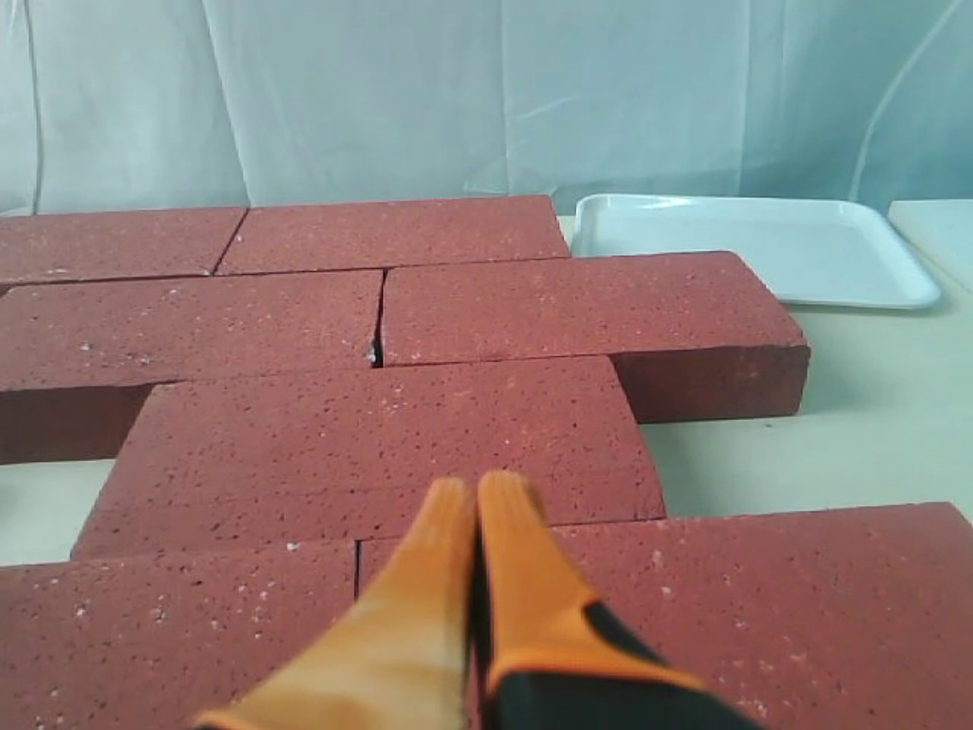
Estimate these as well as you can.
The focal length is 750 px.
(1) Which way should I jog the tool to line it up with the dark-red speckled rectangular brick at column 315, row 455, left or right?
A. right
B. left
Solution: B.
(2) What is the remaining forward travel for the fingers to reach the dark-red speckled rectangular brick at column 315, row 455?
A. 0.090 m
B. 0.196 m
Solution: B.
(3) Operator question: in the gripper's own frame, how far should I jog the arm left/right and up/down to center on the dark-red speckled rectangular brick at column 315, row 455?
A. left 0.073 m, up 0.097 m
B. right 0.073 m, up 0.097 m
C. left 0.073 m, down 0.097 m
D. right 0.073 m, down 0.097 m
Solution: C.
